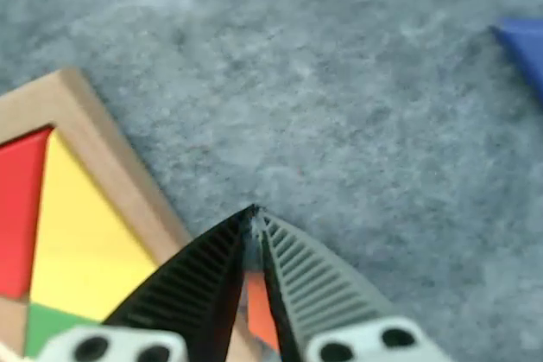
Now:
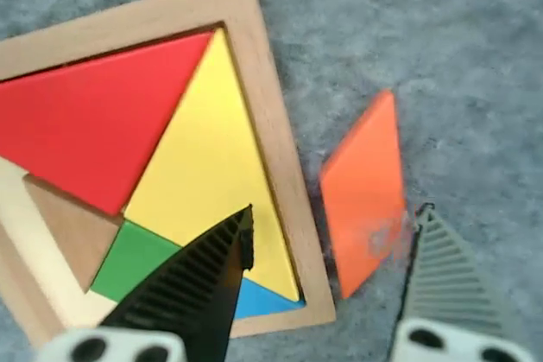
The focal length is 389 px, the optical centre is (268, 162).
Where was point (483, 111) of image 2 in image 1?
[352, 188]
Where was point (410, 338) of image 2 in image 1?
on the gripper
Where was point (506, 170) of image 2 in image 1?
[388, 240]
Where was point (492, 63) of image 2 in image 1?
[353, 144]
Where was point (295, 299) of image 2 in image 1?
hidden
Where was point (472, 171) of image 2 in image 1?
[353, 241]
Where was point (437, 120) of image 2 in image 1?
[307, 198]
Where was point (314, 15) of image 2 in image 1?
[157, 108]
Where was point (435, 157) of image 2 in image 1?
[313, 230]
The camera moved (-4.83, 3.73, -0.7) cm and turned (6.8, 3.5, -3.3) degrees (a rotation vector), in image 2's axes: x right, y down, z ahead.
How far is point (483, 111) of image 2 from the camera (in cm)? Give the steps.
Same point in image 1: (352, 188)
Lens distortion: small
Without the rotation = (352, 188) rotated by (-6.8, -3.5, 3.3) degrees = (326, 239)
Shift in x = 326 - 483 = -157 px
Pixels from centre = 326 - 268 = 58 px
Depth = (focal length · move right - pixels from centre · move ahead) / shift = (389 · (-4.83) - 58 · (-0.7)) / (-157) = (-1878.87 - (-40.6)) / (-157) = -1838.27 / (-157) = 11.7 cm
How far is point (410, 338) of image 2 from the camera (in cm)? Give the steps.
Same point in image 1: it moves with the camera, so can't triangulate
Depth ≈ 7.3 cm
